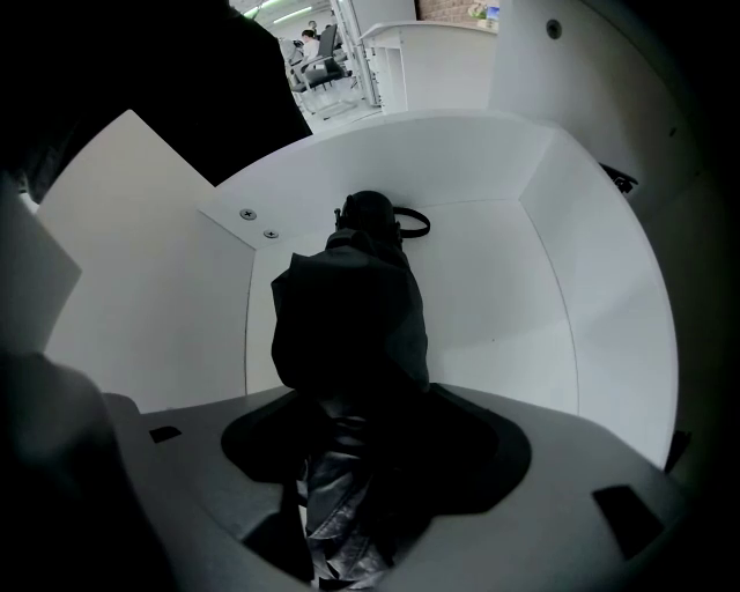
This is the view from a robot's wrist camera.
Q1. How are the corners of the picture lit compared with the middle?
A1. Much darker, almost black

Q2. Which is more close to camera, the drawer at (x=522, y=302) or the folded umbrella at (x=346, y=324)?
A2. the folded umbrella

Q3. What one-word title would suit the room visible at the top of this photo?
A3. Office

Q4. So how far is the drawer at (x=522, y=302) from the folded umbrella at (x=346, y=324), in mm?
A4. roughly 142 mm

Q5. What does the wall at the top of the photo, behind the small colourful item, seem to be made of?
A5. It seems to be made of brick.

